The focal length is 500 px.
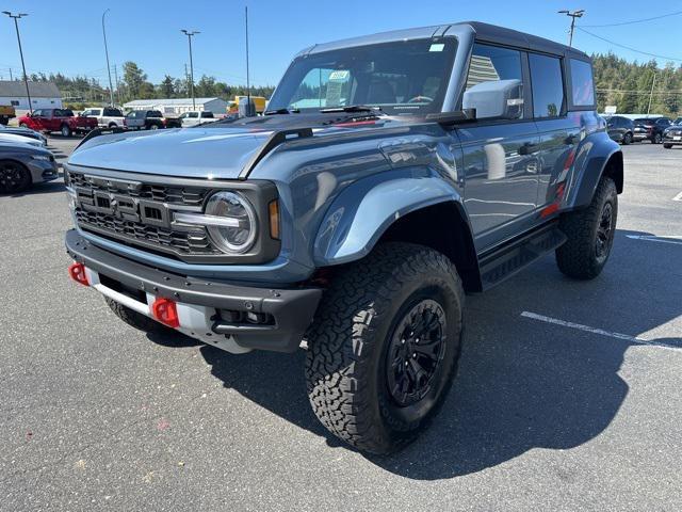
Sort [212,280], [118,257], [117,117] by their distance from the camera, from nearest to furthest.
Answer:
[212,280] → [118,257] → [117,117]

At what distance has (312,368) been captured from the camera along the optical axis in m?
2.14

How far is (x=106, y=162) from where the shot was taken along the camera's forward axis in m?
2.38

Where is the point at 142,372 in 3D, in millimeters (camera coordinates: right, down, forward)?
(-1232, 723, 3094)

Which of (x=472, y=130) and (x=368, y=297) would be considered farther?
(x=472, y=130)

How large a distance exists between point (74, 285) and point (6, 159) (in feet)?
21.2

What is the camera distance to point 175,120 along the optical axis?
36906 mm

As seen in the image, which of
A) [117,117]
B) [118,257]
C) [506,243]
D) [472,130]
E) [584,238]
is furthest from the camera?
[117,117]

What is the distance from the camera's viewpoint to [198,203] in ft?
6.49

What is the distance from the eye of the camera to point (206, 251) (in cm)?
202

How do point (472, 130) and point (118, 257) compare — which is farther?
point (472, 130)

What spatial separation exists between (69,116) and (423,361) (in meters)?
34.5

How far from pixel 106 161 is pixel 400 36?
78.3 inches

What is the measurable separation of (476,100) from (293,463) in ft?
6.64

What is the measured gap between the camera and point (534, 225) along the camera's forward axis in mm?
3959

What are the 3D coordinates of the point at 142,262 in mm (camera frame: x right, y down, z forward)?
(-916, 32, 2301)

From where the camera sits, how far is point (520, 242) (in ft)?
12.6

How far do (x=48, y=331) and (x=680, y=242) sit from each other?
7.19m

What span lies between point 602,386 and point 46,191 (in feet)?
34.9

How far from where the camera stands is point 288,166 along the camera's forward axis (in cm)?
190

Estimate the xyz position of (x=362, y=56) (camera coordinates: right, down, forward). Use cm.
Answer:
(15, -135, 338)

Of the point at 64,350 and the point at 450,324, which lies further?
the point at 64,350

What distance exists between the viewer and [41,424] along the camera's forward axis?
8.42 feet
